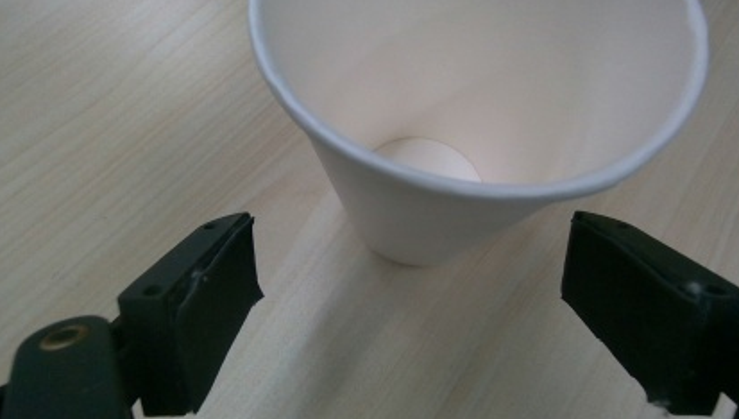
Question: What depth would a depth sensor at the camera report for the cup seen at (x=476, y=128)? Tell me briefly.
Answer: It's roughly 0.160 m from the lens.

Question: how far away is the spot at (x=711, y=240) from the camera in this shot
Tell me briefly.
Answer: Maybe 0.171 m.

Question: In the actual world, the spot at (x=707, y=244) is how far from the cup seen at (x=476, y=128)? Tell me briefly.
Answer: Just about 0.117 m.

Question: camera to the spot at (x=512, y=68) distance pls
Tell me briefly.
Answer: Its depth is about 0.130 m.

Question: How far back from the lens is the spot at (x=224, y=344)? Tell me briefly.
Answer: About 0.079 m from the camera.

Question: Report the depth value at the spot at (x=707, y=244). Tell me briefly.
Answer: That's 0.170 m.

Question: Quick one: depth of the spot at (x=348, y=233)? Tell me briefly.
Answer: I'd say 0.174 m.

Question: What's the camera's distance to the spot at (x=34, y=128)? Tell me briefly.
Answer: 0.191 m, roughly.

